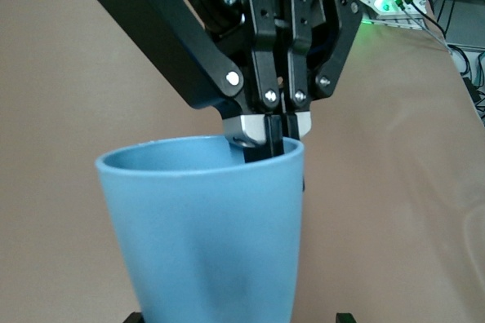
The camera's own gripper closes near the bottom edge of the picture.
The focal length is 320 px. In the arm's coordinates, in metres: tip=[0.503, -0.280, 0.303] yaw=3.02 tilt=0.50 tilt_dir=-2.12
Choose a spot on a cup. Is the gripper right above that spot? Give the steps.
Cup: at (209, 261)
Spot straight below the gripper: (243, 318)
Gap right in the image ≈ -0.021 m
Gap up in the image ≈ 0.020 m
Image right, in the arm's axes = (cos(yaw), sin(yaw)) = (cos(3.02), sin(3.02)) = (-0.993, 0.121)
Image up, in the arm's axes = (-sin(yaw), cos(yaw)) = (-0.121, -0.993)
Move = gap right · image right + gap up · image up = -0.021 · (-0.993, 0.121) + 0.020 · (-0.121, -0.993) = (0.018, -0.022) m
Goal = tip + move = (0.503, -0.280) + (0.018, -0.022) = (0.521, -0.302) m
Length of the move = √(0.018² + (-0.022)²) = 0.028 m
Lined up (within 0.02 m)? 0.028 ≥ 0.02, so no
